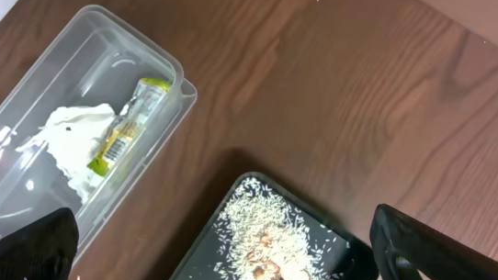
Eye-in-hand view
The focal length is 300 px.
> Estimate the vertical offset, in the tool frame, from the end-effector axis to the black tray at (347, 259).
22.9 cm down
